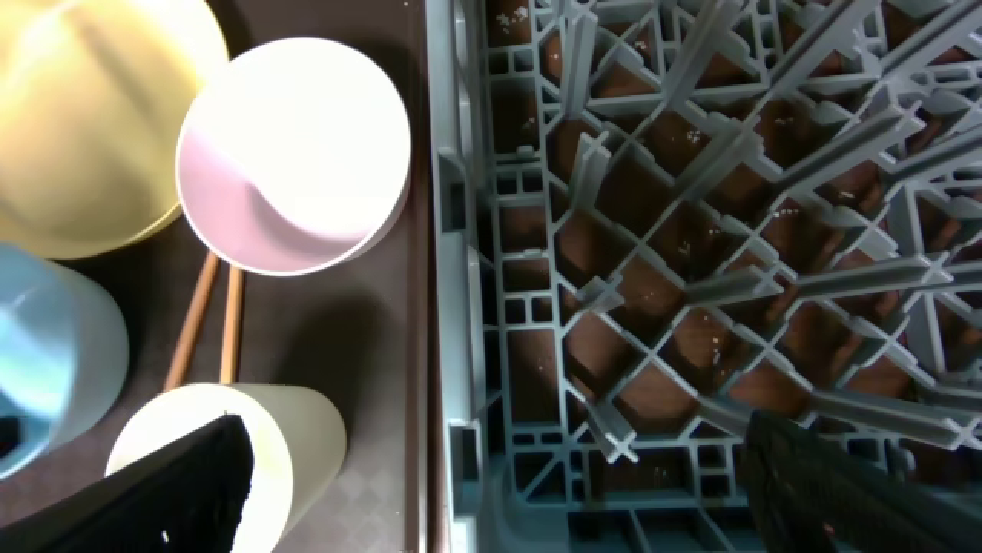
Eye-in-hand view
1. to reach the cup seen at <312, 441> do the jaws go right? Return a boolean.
False
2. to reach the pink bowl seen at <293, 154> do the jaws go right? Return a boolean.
False
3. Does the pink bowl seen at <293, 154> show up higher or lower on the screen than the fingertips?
Higher
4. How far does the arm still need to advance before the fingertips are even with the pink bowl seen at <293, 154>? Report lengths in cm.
21.3
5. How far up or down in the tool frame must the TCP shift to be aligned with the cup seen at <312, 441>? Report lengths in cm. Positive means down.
8.1
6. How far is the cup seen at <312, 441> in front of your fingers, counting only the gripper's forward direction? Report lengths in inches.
3.6
